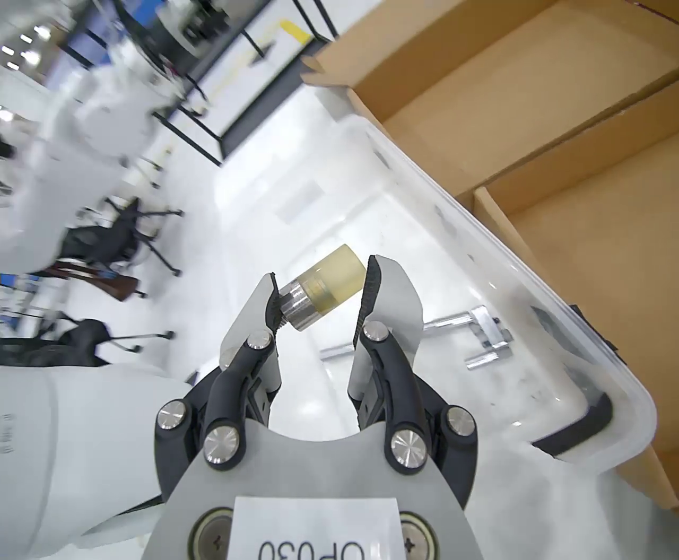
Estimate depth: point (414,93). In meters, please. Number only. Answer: 0.330
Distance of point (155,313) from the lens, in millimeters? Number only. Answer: 1905
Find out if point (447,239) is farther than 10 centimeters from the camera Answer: yes
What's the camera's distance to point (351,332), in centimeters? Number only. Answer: 28.3
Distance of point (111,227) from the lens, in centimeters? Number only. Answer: 178.7
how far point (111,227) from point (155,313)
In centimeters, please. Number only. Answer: 69.3
